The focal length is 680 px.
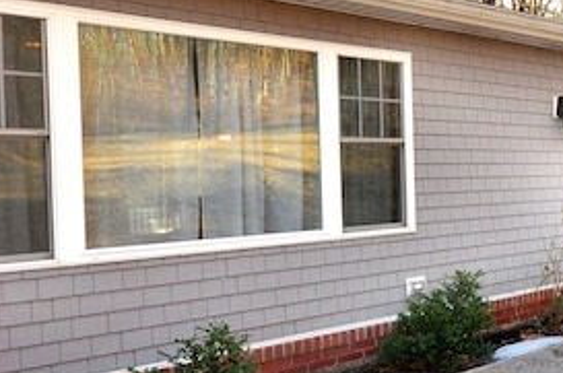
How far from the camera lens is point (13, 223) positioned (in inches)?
154

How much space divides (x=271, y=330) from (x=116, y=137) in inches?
61.9

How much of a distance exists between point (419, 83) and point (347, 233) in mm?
1327

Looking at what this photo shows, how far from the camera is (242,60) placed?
4.53 m

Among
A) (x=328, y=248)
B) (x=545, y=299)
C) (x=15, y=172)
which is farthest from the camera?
(x=545, y=299)

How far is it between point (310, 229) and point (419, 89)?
4.69ft

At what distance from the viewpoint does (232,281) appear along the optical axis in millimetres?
4479

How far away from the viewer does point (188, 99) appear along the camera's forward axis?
435cm

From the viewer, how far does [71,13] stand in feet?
13.0

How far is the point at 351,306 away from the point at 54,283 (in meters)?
1.98

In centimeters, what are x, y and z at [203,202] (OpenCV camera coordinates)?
(-45, 10, 442)

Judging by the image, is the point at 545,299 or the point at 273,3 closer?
the point at 273,3

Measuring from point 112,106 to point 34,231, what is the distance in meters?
0.79

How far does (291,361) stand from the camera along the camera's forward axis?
468cm

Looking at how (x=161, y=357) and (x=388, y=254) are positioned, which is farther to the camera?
(x=388, y=254)

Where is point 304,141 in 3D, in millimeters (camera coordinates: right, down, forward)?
(176, -319, 4786)

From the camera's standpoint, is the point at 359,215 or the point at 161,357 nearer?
the point at 161,357

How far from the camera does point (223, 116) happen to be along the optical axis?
14.7ft

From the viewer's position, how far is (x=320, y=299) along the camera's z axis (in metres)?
4.81

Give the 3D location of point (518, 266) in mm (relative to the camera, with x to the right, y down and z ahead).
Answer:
(2139, 736, 5864)

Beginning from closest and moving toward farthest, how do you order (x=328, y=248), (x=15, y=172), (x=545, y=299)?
(x=15, y=172) → (x=328, y=248) → (x=545, y=299)

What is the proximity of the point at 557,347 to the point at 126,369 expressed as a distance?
294cm

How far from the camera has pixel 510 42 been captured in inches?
224
